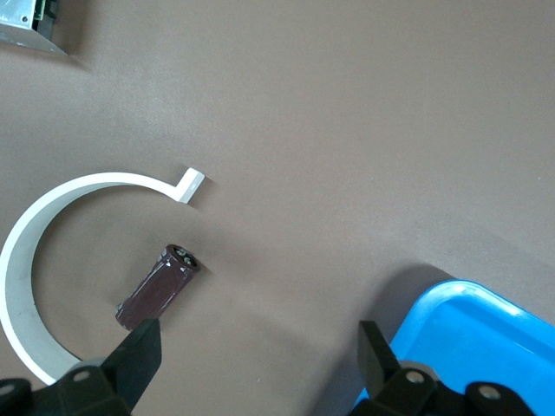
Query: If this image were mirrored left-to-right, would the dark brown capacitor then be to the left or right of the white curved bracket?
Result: left
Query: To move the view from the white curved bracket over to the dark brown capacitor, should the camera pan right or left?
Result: right
